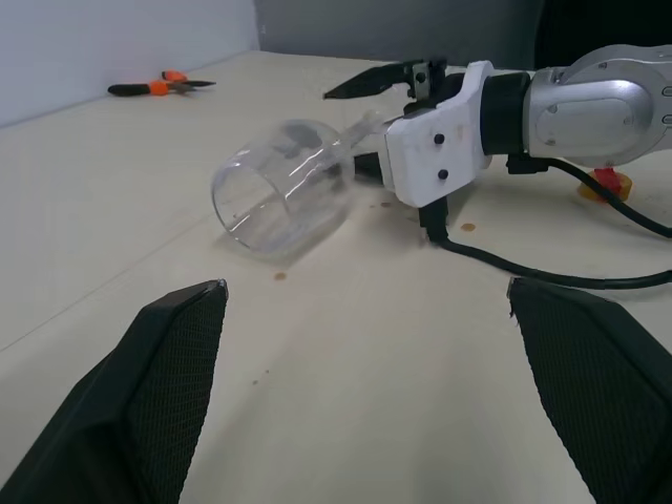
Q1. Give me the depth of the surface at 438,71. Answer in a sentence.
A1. From the viewpoint of this photo, the surface at 438,71 is 256 mm away.

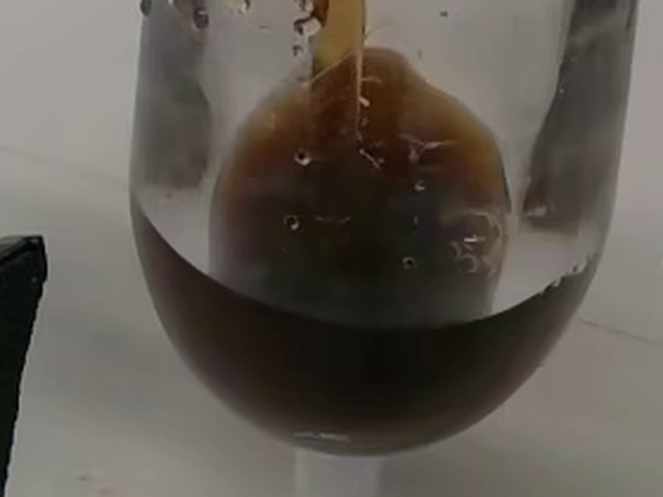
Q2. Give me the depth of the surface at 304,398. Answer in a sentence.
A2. From the viewpoint of this photo, the surface at 304,398 is 139 mm away.

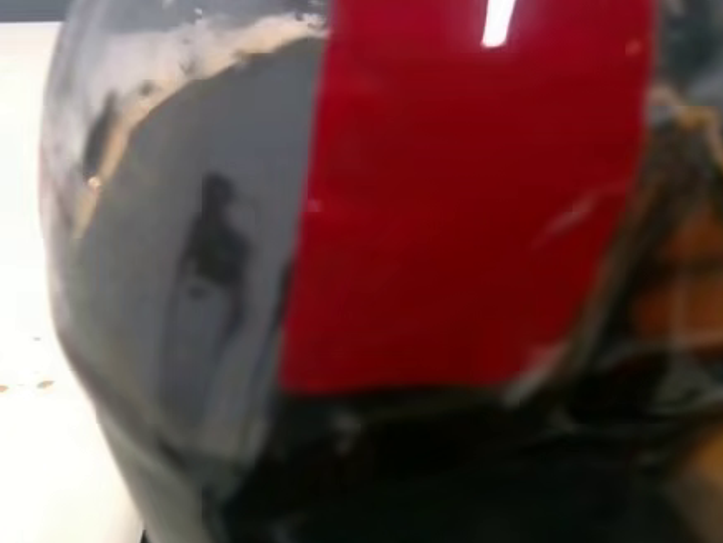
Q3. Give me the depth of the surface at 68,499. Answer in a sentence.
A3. From the viewpoint of this photo, the surface at 68,499 is 169 mm away.

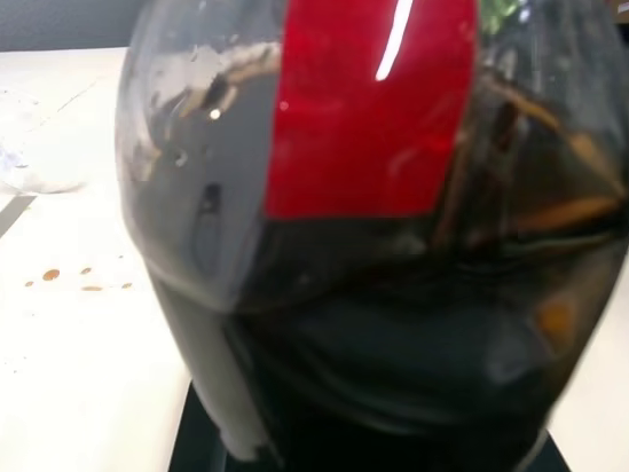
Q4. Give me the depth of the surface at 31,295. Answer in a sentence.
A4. From the viewpoint of this photo, the surface at 31,295 is 213 mm away.

